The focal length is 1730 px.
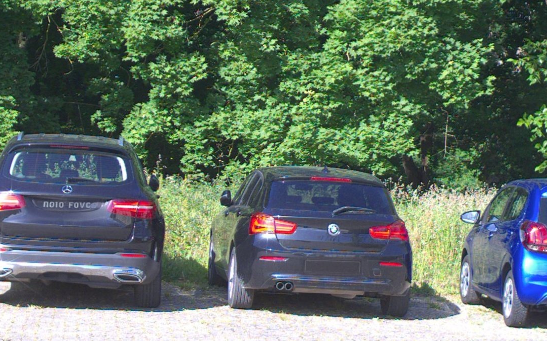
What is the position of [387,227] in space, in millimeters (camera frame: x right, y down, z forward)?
(1072, 537, 16272)

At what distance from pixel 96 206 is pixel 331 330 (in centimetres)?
247

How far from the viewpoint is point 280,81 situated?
3641 centimetres

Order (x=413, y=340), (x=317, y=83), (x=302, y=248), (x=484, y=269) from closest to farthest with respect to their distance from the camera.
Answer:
1. (x=413, y=340)
2. (x=302, y=248)
3. (x=484, y=269)
4. (x=317, y=83)

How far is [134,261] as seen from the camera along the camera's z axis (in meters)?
15.8

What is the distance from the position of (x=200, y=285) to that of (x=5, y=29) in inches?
511

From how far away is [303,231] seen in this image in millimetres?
16343

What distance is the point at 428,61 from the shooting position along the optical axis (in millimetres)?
28886

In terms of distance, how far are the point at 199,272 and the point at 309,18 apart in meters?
15.1

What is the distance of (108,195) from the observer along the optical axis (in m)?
15.7

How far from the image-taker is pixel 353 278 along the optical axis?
53.2 feet

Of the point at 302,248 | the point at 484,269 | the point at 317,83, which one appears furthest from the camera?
the point at 317,83

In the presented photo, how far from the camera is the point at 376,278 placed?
1631cm

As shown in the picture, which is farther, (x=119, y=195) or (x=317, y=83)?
(x=317, y=83)

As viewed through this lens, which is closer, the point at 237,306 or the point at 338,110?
the point at 237,306

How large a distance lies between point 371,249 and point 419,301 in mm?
904

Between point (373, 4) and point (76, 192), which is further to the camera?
point (373, 4)

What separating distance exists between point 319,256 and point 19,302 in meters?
2.82

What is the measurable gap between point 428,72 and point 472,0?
4.78 feet

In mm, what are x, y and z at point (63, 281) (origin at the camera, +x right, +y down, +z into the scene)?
(-1995, 1045, 16387)

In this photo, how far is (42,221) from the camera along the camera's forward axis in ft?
51.6

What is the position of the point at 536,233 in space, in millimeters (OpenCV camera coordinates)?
(2521, 608, 16597)

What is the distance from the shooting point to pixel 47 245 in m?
15.7
